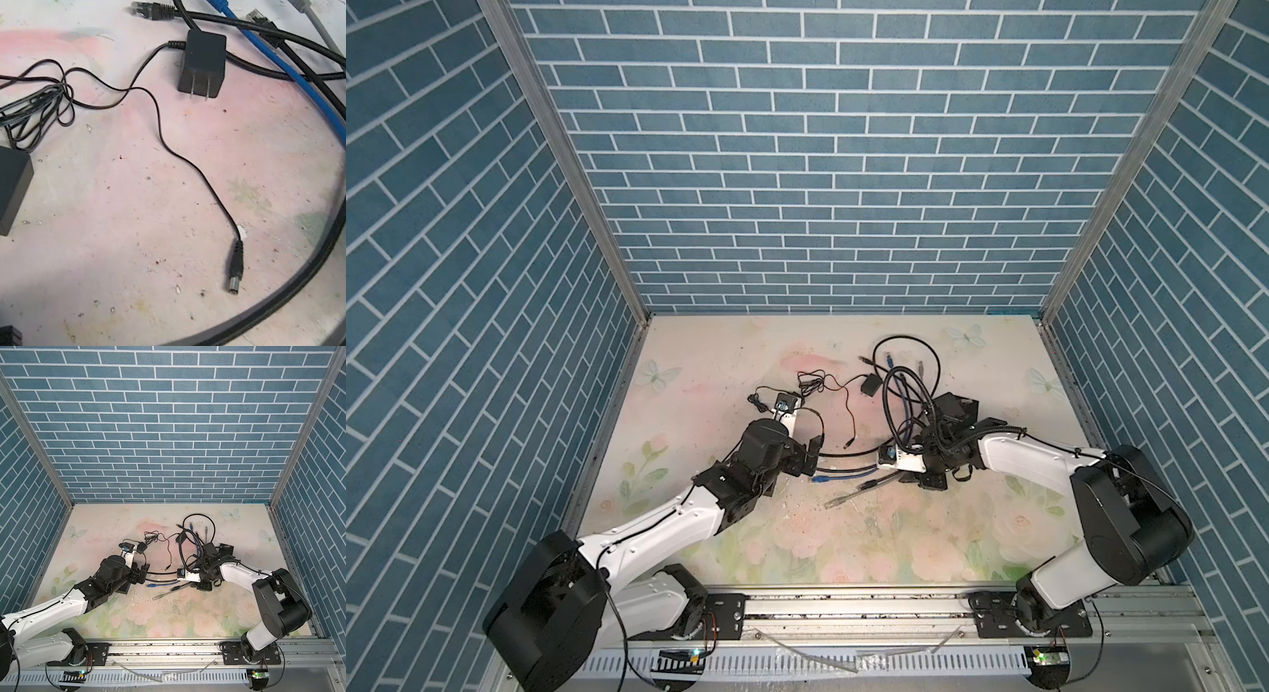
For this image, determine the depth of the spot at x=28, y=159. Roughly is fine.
The camera is 9 in from the spot at x=28, y=159.

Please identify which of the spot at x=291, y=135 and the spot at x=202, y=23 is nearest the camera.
The spot at x=291, y=135 sits closer.

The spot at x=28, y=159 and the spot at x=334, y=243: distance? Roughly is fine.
Roughly 9 in in a straight line.

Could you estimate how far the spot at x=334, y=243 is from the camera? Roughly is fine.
Maybe 11 in.

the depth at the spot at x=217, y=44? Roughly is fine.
It's about 13 in away.

